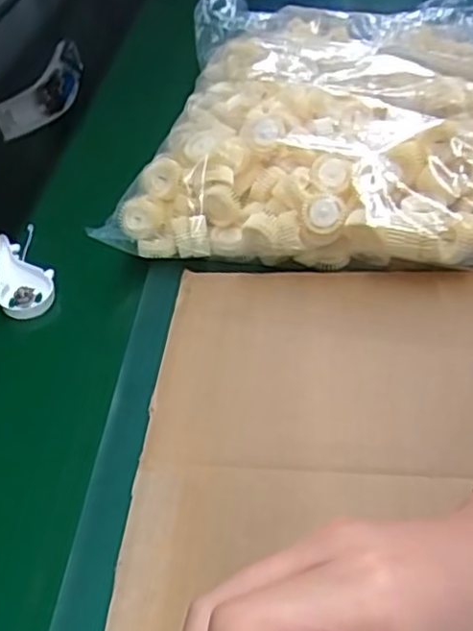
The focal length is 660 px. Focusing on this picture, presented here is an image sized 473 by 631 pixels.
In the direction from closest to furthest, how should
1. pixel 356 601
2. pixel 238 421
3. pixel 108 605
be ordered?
pixel 356 601
pixel 108 605
pixel 238 421

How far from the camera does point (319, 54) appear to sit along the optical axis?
0.624 meters

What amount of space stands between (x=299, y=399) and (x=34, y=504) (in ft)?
1.043

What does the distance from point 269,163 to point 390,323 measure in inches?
6.19

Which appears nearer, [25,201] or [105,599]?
[105,599]

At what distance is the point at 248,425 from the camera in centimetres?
40.0

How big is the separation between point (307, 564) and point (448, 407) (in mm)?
233

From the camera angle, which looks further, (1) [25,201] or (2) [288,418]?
(1) [25,201]

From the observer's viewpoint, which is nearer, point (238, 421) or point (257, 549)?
point (257, 549)

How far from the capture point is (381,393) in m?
0.415

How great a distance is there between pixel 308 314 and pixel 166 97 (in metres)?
0.411

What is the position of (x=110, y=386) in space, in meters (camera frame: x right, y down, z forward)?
(-0.112, 0.063, 0.583)

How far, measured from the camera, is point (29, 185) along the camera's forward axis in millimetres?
1142

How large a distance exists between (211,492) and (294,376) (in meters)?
0.101

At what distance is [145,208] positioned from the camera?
0.535 m

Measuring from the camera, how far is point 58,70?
80.9 cm

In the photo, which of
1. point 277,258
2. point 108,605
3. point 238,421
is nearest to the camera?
point 108,605

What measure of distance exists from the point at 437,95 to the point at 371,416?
278mm

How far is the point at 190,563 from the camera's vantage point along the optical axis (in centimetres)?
33.5

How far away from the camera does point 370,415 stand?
0.403m

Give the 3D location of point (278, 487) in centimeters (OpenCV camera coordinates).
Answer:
(2.4, 9.7, 37.1)

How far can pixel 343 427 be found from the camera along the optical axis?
1.302ft

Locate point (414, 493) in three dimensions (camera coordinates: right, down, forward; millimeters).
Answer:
(96, 97, 364)
